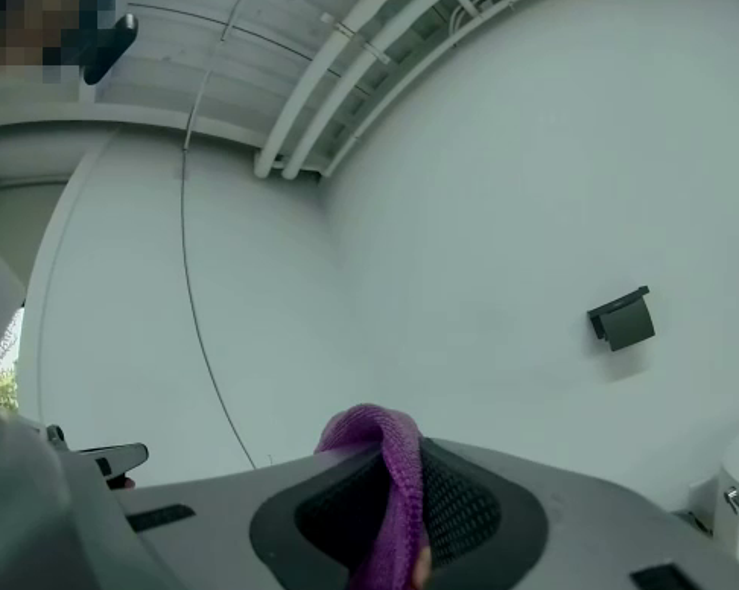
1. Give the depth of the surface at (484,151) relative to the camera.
The depth is 0.817 m.
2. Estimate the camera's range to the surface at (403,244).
Close to 1.116 m.
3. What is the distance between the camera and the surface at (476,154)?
Estimated at 0.844 m.
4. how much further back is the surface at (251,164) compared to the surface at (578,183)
I'd say 0.887 m.
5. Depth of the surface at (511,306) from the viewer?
Approximately 0.726 m.
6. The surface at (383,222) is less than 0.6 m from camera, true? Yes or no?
no
